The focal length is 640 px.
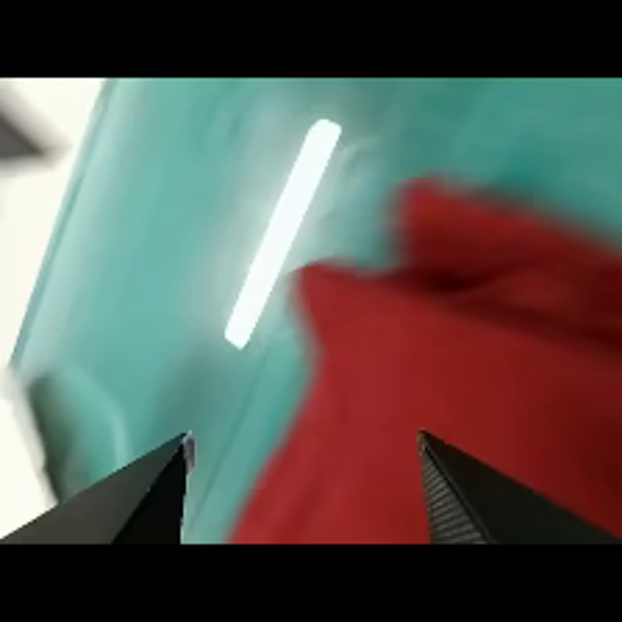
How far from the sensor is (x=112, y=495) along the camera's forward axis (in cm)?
12.8

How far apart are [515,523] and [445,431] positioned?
166 mm

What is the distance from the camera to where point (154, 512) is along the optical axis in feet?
0.452

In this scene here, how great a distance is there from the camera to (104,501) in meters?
0.126

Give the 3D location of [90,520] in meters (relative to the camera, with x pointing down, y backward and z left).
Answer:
(0.032, -0.118, 0.033)

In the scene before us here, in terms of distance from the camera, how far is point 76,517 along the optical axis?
0.390 ft

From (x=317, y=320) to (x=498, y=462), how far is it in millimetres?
109

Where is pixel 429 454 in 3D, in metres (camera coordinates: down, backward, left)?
(0.027, -0.160, -0.040)

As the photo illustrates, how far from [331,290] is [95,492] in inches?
7.99

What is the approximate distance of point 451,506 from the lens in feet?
0.463

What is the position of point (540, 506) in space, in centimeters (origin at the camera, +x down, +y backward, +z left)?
(3.0, -11.8, -5.0)

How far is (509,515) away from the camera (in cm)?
11.6

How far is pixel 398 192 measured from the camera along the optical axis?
11.76 inches

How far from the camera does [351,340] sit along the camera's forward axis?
1.008 feet

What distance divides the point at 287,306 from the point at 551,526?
245 mm

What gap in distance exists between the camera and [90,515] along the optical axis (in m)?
0.120
